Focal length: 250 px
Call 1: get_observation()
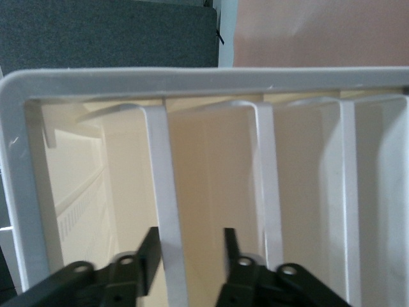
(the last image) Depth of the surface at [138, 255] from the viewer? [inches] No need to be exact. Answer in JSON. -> {"answer_in": 5}
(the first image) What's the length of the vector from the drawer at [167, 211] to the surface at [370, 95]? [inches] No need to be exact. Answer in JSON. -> {"answer_in": 7}
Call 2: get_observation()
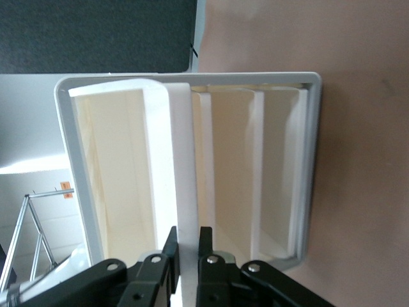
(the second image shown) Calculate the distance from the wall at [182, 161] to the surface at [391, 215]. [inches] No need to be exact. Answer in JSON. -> {"answer_in": 9}
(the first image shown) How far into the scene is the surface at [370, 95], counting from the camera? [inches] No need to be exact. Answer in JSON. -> {"answer_in": 8}
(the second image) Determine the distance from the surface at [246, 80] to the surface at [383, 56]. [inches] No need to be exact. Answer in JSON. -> {"answer_in": 5}
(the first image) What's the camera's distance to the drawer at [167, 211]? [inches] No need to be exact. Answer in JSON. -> {"answer_in": 5}
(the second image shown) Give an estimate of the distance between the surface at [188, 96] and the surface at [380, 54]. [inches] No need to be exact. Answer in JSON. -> {"answer_in": 9}
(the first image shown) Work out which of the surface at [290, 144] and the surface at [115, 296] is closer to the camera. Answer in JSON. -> {"answer": "surface at [115, 296]"}
